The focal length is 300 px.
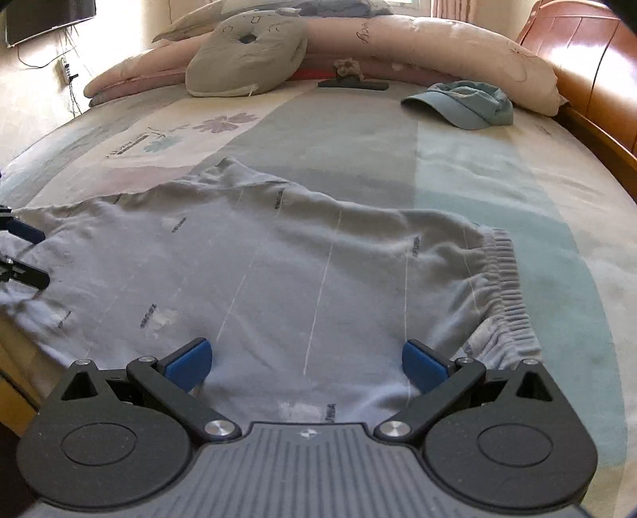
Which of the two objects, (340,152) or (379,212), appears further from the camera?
(340,152)

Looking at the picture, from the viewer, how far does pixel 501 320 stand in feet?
0.419

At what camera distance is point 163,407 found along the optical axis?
0.063 meters

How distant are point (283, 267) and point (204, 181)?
0.139m

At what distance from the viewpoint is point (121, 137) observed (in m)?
0.462

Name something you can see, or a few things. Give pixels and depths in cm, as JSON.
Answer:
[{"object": "long pink pillow", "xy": [458, 44], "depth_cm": 52.8}, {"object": "bed", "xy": [498, 167], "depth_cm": 30.1}, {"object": "grey pillow", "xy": [243, 60], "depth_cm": 54.6}, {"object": "blue cap", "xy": [466, 104], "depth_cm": 41.3}]

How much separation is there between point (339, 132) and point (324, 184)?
0.489ft

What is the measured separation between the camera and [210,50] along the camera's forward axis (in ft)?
1.949

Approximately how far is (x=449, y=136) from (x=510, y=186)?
5.75 inches

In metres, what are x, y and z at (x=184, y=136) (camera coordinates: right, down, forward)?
(-0.203, -0.222, 0.410)

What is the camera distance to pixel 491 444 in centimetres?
4.5

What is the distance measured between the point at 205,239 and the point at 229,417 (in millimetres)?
134

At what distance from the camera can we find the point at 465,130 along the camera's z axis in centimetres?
40.0

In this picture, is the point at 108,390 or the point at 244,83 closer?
the point at 108,390

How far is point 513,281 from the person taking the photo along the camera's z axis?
13.9 centimetres

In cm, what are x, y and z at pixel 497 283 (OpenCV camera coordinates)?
(10.5, 0.5, 14.2)

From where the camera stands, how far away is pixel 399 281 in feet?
0.576

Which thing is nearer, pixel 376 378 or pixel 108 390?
pixel 108 390
